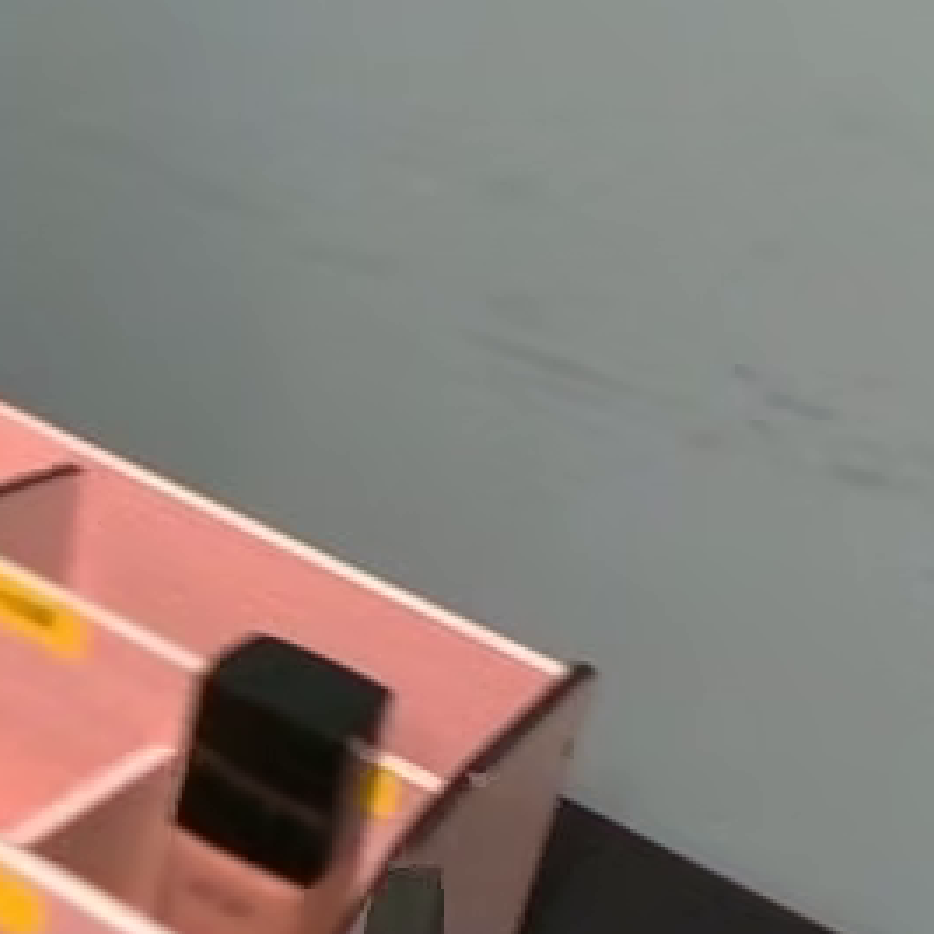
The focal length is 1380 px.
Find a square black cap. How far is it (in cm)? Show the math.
Location: (278, 757)
Edge pixels: (239, 859), (321, 654)
Size in the image = sqrt((321 - 239)^2 + (859 - 654)^2) = 221 px
Actual size: about 4.8 cm
Distance = focal length * actual size / size in the image = 1380 * 4.8 / 221 = 30.0 cm
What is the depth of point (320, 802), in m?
0.293
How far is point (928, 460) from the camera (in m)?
0.477
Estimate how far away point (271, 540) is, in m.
0.381
